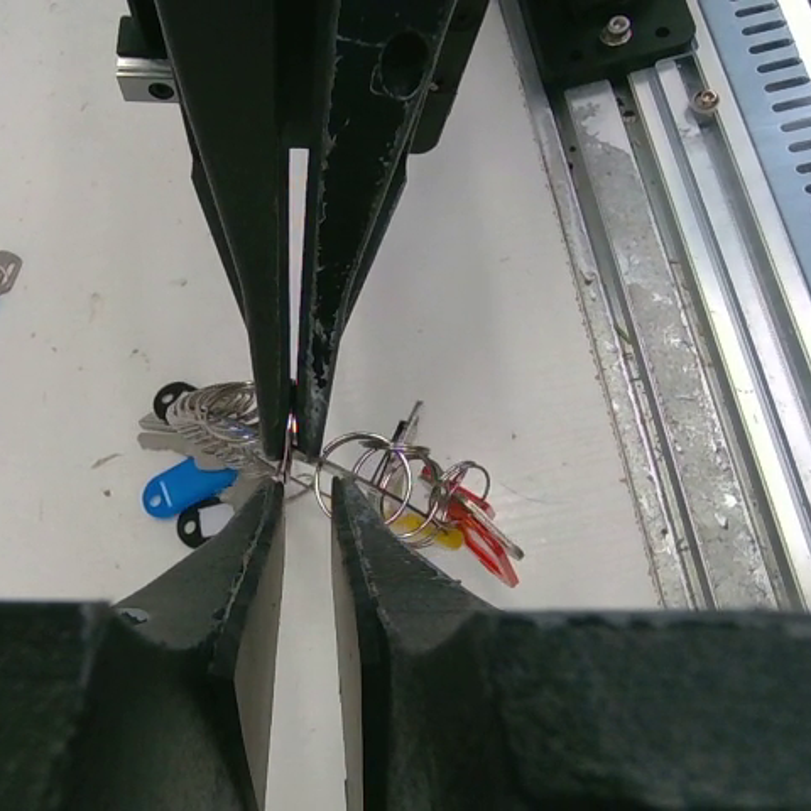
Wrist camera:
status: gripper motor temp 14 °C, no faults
What's the horizontal offset of the metal rail at pixel 715,254 from the tool tip in this view? I need it in m.
=> 0.18 to the right
How far does the metal rail at pixel 715,254 lie from the point of view of this shot? I need it in m. Leave out the unit.
=> 0.29
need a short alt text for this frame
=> Black gripper fingers close in on a tangle of metal rings and coloured tags on a pale work surface.
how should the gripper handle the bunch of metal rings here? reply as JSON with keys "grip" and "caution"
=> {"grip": "pinch one ring firmly between the fingertips and lift slowly", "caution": "rings are linked and may snag or swing, so keep the loose ones clear of the jaws"}
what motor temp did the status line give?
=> 14 °C
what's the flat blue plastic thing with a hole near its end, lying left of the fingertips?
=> It looks like a blue plastic key tag.
